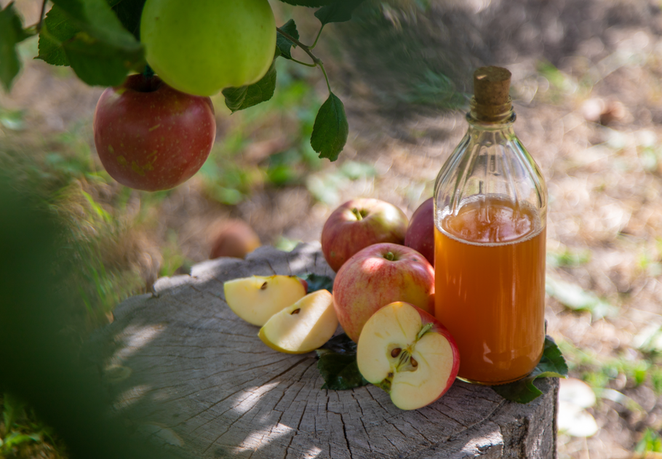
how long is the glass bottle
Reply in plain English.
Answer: 220 mm or so.
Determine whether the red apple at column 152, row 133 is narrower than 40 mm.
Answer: no
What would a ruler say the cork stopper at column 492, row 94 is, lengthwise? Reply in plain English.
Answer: I make the cork stopper at column 492, row 94 about 36 mm.
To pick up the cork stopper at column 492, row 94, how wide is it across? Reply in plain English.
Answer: It measures about 22 mm.
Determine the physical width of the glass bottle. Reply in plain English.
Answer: About 74 mm.
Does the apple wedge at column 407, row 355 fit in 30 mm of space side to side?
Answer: no
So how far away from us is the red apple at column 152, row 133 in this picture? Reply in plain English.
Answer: 454 mm, roughly.
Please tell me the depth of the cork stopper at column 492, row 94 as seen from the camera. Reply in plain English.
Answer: Somewhere near 572 mm.
